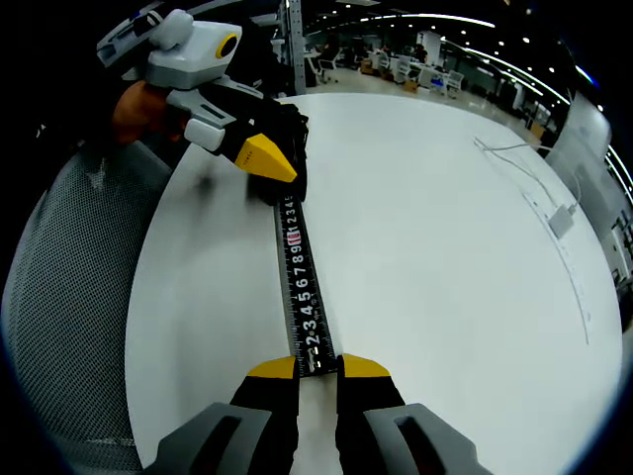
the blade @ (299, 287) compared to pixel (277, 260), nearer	The blade @ (299, 287).
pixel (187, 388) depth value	0.11 metres.
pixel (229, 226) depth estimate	0.19 metres.
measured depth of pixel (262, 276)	0.16 metres.
